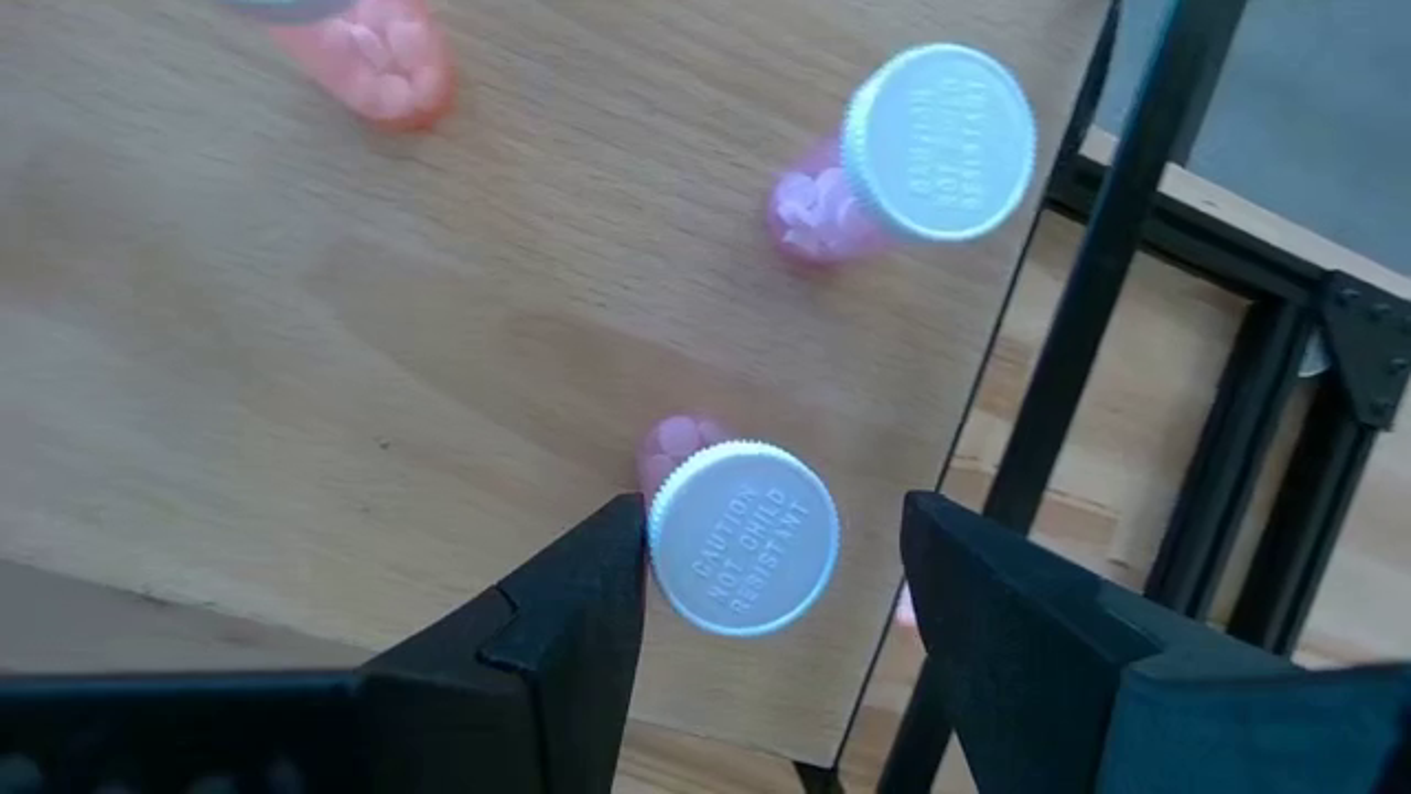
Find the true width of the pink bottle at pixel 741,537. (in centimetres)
About 2.6 cm
